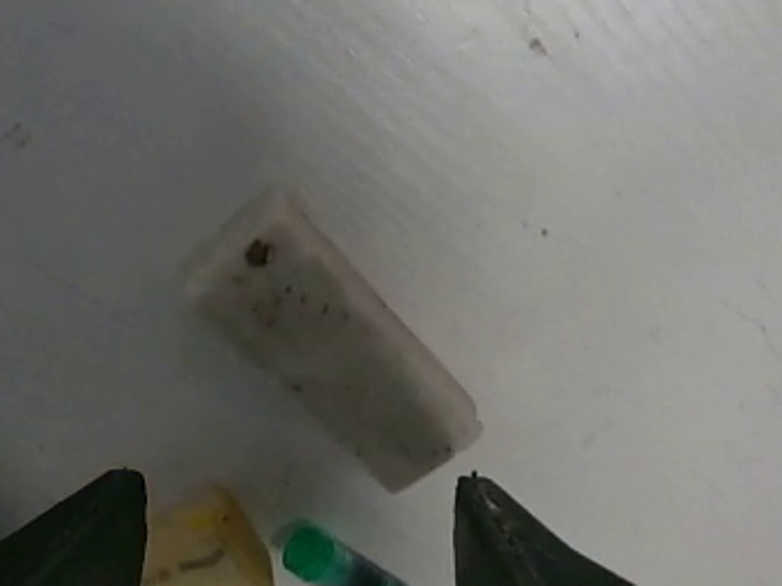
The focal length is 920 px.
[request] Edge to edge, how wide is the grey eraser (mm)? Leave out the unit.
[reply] 21
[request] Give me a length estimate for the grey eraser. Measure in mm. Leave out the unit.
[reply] 55
